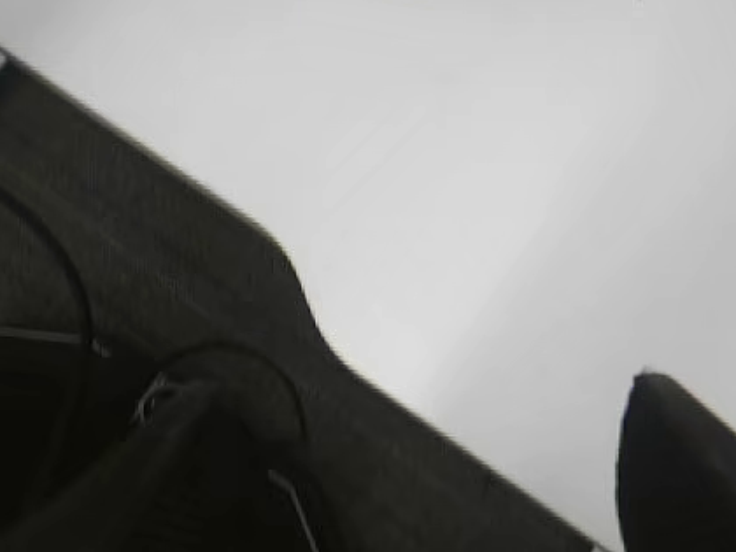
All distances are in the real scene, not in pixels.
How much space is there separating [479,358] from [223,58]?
0.155 meters

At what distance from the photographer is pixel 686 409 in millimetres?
105

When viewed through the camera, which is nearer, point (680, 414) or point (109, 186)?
point (680, 414)

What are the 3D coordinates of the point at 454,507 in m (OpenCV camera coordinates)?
(0.084, 0.222, 0.825)

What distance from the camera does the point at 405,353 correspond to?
31.3cm

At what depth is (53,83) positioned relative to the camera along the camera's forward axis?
1.159 feet

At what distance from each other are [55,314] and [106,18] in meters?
0.627

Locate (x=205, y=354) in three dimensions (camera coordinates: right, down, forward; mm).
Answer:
(-163, 80, 886)

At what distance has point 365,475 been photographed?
843mm

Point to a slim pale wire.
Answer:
(312, 542)

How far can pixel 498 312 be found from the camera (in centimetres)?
31.3

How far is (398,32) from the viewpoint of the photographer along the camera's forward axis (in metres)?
0.340

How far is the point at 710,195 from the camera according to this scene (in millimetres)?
314

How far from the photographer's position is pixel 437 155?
0.328 m

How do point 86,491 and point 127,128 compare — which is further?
point 127,128

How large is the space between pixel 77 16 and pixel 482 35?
0.161 m

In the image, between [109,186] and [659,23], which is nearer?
[659,23]

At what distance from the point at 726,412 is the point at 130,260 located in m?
0.726
